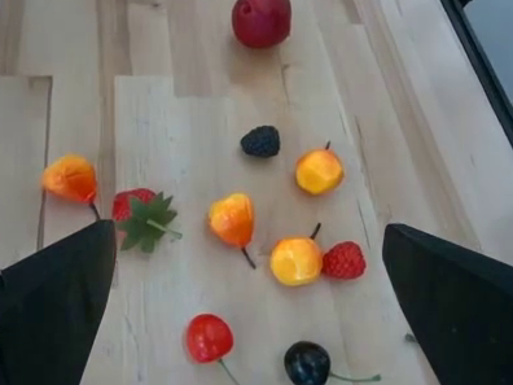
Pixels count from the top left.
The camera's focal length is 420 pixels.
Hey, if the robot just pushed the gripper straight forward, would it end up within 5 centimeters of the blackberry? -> yes
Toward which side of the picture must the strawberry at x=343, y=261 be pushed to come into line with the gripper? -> left
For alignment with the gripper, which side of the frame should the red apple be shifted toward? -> left
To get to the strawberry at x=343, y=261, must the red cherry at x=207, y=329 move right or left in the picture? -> right
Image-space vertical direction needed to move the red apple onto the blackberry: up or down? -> down
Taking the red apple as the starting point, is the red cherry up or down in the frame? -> down
